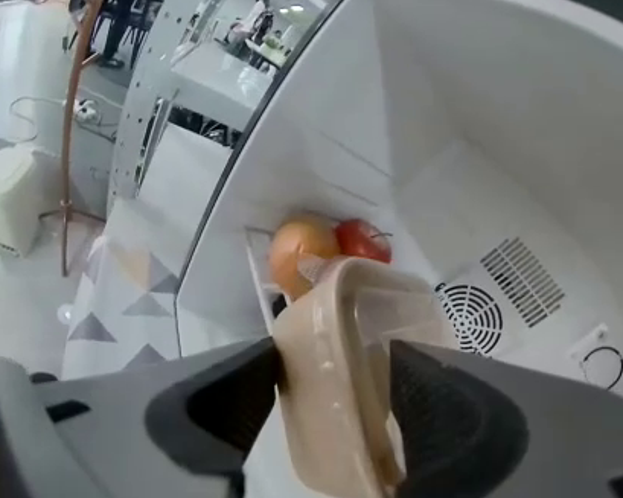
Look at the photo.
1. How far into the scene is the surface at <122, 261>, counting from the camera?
13.8 inches, roughly.
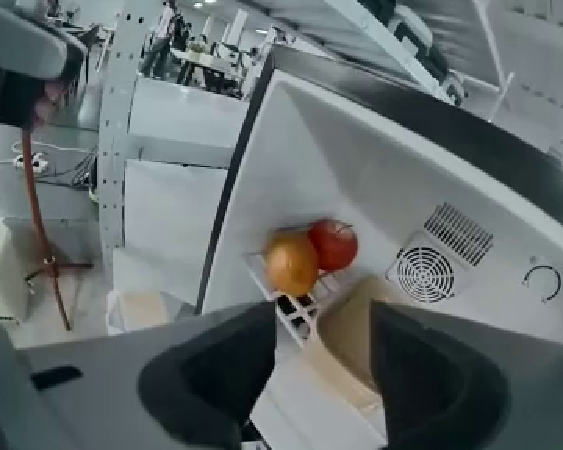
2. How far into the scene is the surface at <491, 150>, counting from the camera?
3.1 inches, roughly.
